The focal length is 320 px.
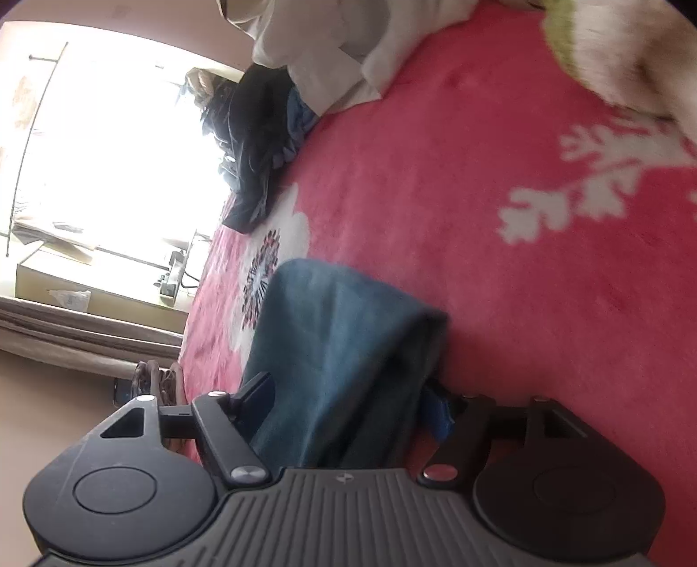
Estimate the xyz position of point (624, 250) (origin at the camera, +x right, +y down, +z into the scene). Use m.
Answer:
(0.090, -0.012, 0.080)

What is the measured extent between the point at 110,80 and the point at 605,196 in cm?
365.9

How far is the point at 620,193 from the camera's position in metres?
0.083

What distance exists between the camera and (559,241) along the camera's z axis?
0.335 feet

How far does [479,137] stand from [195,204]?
2607mm

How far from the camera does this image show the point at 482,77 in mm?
158

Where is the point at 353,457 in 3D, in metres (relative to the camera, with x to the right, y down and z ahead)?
(0.002, 0.069, 0.120)

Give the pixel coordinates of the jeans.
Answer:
(339, 333)

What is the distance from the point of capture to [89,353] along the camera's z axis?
134.7 centimetres

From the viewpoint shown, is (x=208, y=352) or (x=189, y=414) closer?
(x=189, y=414)

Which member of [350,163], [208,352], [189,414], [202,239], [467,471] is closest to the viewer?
[467,471]

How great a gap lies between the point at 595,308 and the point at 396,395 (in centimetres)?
7.9

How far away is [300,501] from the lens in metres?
0.047

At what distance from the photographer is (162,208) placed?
8.398 feet

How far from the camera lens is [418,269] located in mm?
163

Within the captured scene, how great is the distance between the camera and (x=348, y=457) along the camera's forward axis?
120 millimetres

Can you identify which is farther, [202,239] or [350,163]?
[202,239]

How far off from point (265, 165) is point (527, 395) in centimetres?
44.5
